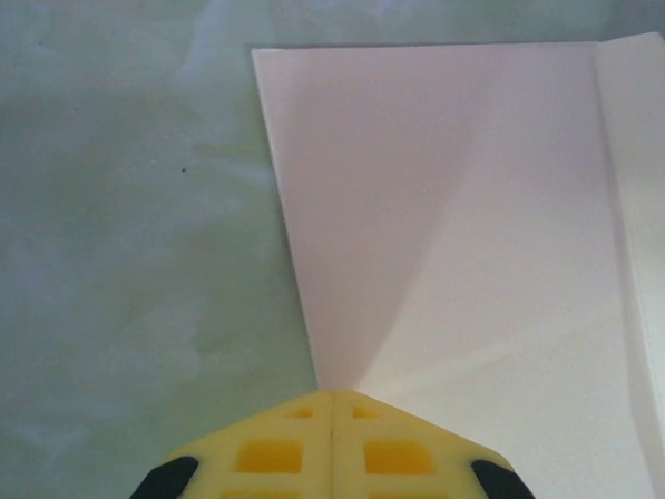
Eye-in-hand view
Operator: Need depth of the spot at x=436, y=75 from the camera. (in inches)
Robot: 4.5 inches.
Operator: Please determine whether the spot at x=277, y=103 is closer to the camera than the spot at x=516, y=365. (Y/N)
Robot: Y.
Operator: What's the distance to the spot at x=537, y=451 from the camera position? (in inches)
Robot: 4.8 inches.
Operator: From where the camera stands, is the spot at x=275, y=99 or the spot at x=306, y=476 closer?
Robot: The spot at x=306, y=476.
